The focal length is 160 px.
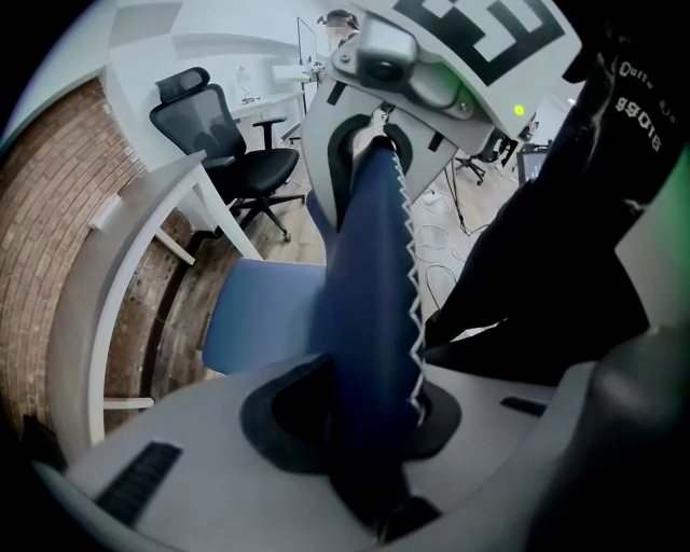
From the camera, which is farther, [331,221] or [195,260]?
[195,260]

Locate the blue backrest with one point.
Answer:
(371,280)

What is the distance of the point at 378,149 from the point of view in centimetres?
9.2

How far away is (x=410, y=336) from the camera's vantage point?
64 mm

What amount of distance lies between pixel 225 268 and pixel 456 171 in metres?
2.672

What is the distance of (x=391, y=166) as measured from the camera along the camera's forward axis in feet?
0.299

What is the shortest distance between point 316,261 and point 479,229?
1.438 m

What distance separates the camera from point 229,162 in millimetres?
514

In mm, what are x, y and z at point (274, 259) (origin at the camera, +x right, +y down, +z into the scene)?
(-474, -101, 1015)

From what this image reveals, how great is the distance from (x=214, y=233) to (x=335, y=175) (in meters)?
1.397

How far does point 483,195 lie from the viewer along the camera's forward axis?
1464mm

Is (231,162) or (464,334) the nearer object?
(231,162)

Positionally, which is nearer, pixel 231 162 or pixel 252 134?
pixel 231 162

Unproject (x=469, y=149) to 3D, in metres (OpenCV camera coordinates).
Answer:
(0.076, -0.078, 0.071)

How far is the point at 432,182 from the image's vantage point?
4.788 feet

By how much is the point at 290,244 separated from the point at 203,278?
2.274 feet

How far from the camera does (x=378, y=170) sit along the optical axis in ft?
0.279

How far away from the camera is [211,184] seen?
1.402 ft
